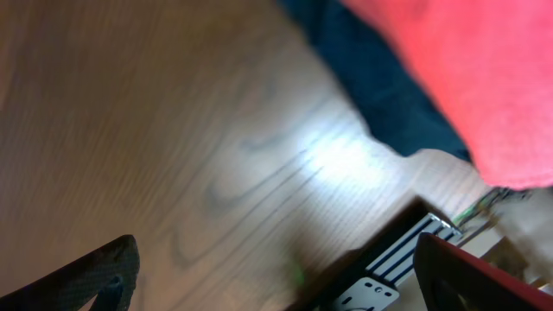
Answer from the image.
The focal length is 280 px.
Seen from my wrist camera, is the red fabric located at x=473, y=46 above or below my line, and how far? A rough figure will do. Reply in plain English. For the arm to point straight at the red fabric, its up/down shift in the gripper's own frame is 6 cm up.
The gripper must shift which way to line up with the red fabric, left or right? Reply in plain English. The red fabric is positioned to the gripper's right.
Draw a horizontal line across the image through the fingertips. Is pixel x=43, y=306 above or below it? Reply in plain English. Pixel x=43, y=306 appears below the fingertips in the image.
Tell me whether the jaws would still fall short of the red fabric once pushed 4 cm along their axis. yes
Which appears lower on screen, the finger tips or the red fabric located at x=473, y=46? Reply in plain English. In the picture, the finger tips appear lower than the red fabric located at x=473, y=46.
